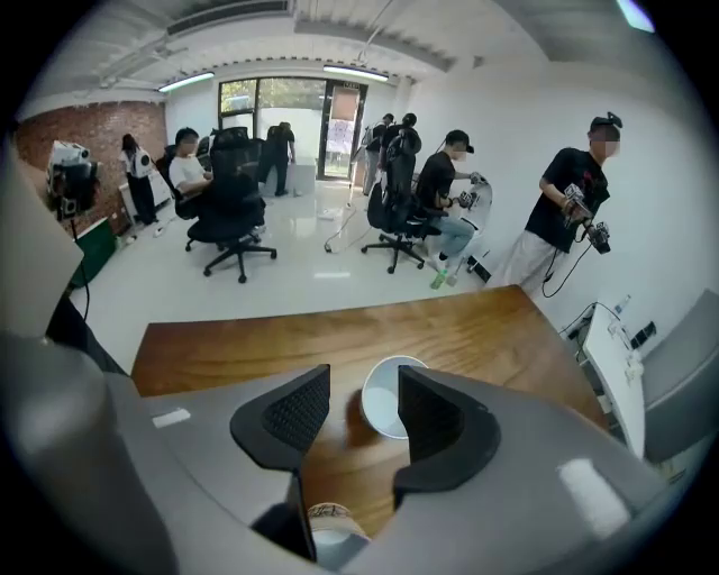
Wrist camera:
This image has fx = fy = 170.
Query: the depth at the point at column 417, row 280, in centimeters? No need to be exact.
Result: It's about 161 cm away.
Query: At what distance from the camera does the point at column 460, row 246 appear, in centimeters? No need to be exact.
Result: About 154 cm.
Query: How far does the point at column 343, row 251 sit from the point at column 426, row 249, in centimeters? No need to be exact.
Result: Approximately 105 cm.
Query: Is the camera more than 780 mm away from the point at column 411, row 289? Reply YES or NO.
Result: YES
